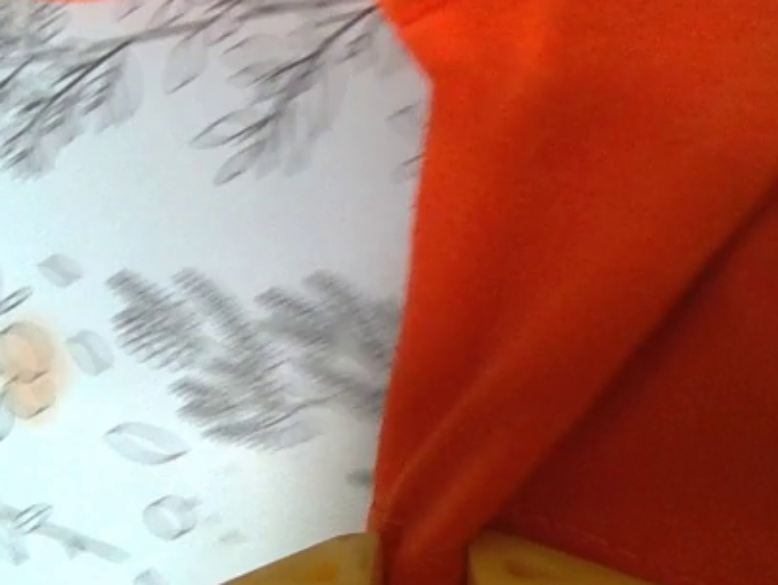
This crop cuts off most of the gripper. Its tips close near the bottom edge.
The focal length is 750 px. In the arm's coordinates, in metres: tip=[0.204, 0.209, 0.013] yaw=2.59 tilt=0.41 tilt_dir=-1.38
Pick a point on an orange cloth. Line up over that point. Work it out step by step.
Orange cloth: pixel (709, 353)
Going straight down, the gripper lands at: (421, 566)
Error right in the image ≈ 0.032 m
Error up in the image ≈ 0.029 m
Image right, in the arm's axes = (cos(yaw), sin(yaw)) = (cos(2.59), sin(2.59)) = (-0.852, 0.524)
Image up, in the arm's axes = (-sin(yaw), cos(yaw)) = (-0.524, -0.852)
Move = error right × image right + error up × image up = 0.032 × (-0.852, 0.524) + 0.029 × (-0.524, -0.852) = (-0.042, -0.008) m
Goal = tip + move = (0.204, 0.209) + (-0.042, -0.008) = (0.162, 0.201) m
Distance to move = √((-0.042)² + (-0.008)²) = 0.043 m
Lined up before moving (within 0.02 m)? 0.043 ≥ 0.02, so no
